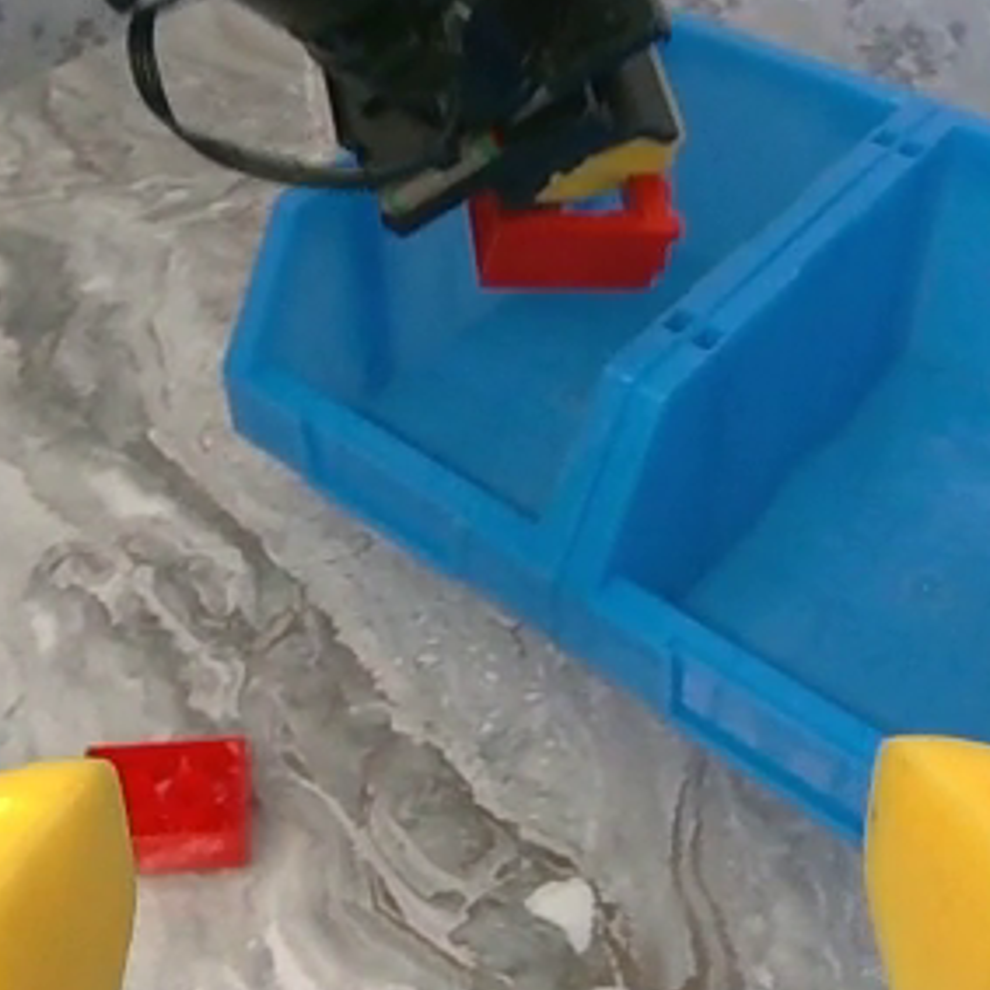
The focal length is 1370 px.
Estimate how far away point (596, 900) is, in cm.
39.2
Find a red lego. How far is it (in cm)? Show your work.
Position in the image: (183, 785)
Edge pixels: (168, 745), (176, 874)
Span in the image = sqrt((176 - 168)^2 + (874 - 745)^2) = 129 px
Actual span: about 3.6 cm
Depth = focal length * actual span / span in the image = 1370 * 3.6 / 129 = 38.2 cm
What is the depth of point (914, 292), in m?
0.542
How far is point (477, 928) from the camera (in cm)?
38.6
